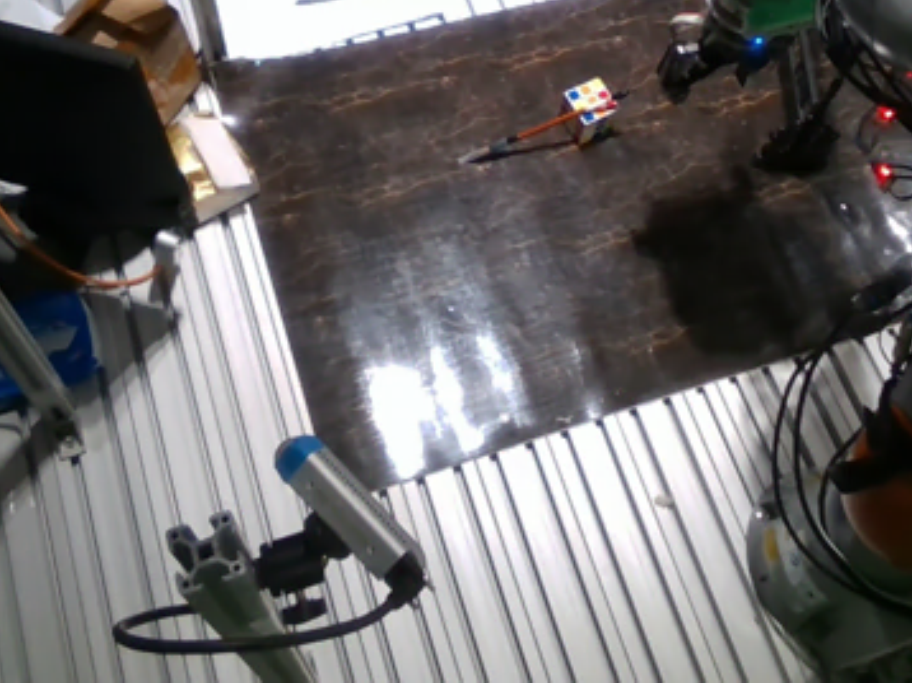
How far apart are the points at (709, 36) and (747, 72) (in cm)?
13.0
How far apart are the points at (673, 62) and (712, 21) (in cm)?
6.4
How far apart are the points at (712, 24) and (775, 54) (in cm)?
12.4
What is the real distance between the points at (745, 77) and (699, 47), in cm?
12.3
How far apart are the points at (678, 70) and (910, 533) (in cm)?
53.9
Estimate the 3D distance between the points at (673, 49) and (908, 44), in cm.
41.3
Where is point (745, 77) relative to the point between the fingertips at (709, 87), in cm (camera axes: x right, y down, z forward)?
4.2, -1.2, 0.2
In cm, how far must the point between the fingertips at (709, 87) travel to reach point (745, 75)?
4.4
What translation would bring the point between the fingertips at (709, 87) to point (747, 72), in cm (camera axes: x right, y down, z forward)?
4.3, -1.7, -0.7
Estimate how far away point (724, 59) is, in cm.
124.5
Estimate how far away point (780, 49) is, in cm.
128.2
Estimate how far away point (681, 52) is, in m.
1.228
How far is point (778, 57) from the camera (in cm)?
129.6
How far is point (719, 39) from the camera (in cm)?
120.5
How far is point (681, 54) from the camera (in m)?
1.227
